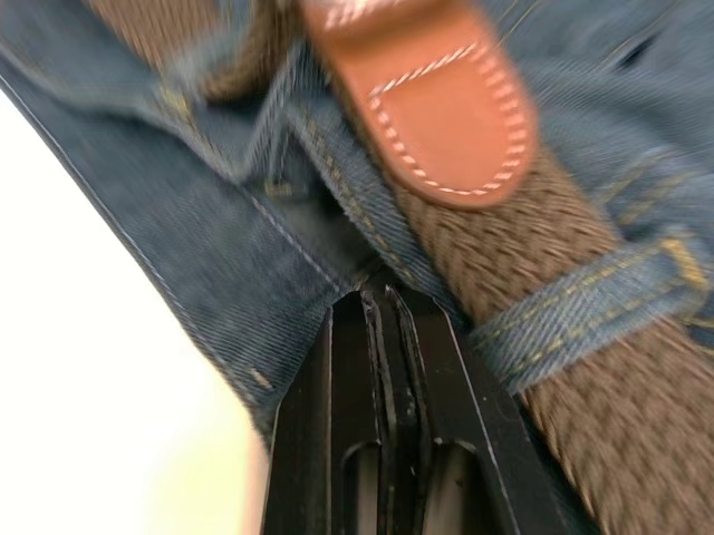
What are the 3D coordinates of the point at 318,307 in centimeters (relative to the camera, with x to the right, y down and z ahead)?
(-0.9, 0.9, 10.1)

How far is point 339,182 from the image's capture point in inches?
3.52

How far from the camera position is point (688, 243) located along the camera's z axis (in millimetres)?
85

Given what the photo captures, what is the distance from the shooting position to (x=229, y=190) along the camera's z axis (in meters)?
0.113

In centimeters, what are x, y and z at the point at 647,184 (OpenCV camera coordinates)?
(6.4, -1.8, 9.6)

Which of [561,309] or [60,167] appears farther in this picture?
[60,167]

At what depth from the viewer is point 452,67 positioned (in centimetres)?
8.6

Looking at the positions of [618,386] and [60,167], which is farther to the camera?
[60,167]

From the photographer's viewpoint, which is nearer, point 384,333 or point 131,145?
point 384,333

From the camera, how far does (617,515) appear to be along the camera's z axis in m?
0.065

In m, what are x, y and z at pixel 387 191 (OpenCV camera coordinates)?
(0.006, -0.015, 0.088)

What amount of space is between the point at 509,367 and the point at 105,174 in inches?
4.35

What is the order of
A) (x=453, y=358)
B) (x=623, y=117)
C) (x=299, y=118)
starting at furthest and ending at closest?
(x=623, y=117), (x=299, y=118), (x=453, y=358)

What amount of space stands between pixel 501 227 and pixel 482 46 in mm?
37

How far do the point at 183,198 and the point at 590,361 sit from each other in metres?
0.099

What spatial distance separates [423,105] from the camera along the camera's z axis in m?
0.085

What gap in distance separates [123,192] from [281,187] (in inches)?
1.74

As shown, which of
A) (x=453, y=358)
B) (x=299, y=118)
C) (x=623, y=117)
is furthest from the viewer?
(x=623, y=117)

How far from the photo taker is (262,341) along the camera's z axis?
0.096 m

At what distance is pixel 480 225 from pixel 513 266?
0.010 meters

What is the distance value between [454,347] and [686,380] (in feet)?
0.137

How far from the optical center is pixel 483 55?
87 millimetres

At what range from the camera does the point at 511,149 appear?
0.086 metres
